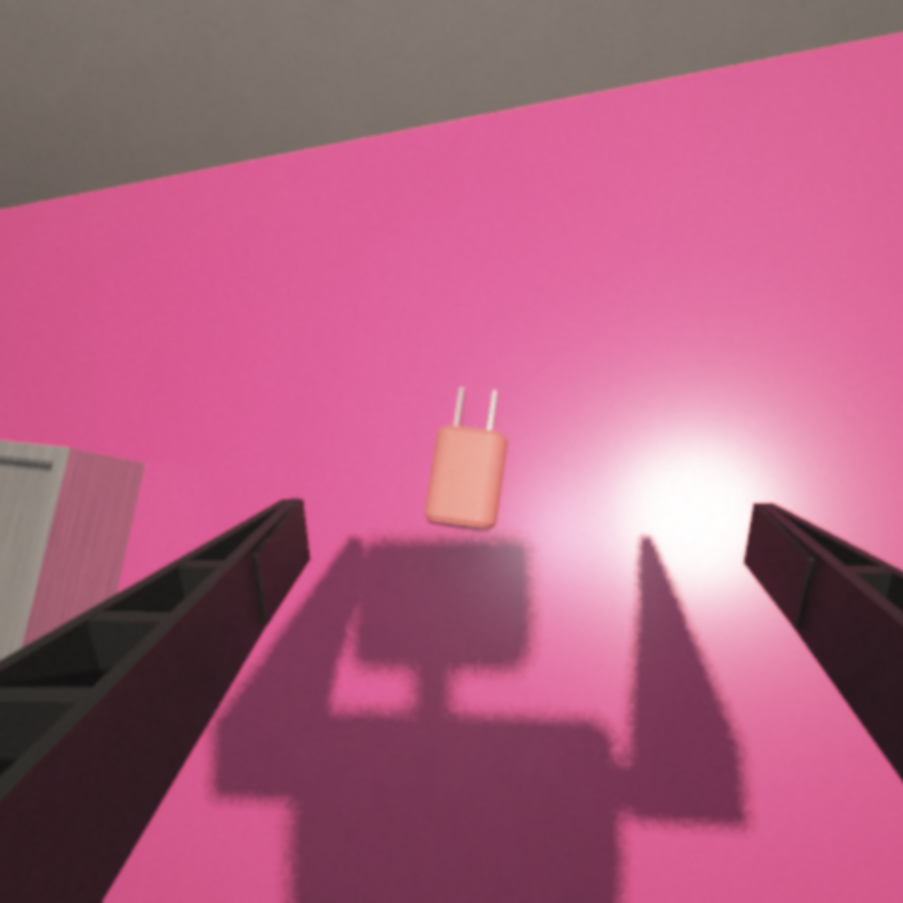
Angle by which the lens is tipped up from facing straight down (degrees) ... 17
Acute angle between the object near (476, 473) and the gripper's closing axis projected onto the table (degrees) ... 83
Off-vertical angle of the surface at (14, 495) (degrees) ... 90
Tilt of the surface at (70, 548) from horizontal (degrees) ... 90
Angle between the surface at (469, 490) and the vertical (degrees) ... 90
